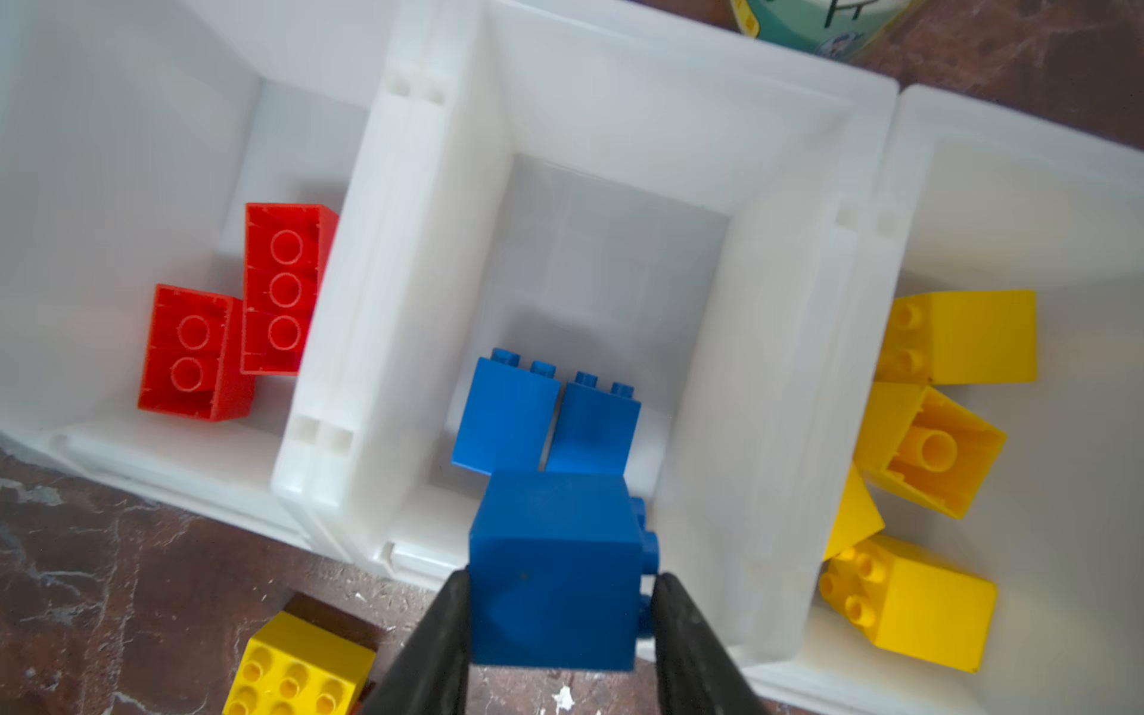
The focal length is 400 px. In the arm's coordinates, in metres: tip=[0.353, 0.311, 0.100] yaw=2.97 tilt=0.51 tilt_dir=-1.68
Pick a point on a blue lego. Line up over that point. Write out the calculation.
Blue lego: pixel (555, 557)
Where the gripper would land: (553, 590)
Error right in the picture ≈ 0.001 m
Error up in the picture ≈ 0.010 m
Picture right, in the arm's axes = (cos(yaw), sin(yaw)) = (cos(2.97), sin(2.97)) = (-0.985, 0.171)
Picture up, in the arm's axes = (-sin(yaw), cos(yaw)) = (-0.171, -0.985)
Move = error right · picture right + error up · picture up = 0.001 · (-0.985, 0.171) + 0.010 · (-0.171, -0.985) = (-0.003, -0.010) m
Target = tip + move = (0.353, 0.311) + (-0.003, -0.010) = (0.350, 0.301) m
Distance to move = √((-0.003)² + (-0.010)²) = 0.010 m
Already lined up (within 0.02 m)? 0.010 < 0.02, so yes
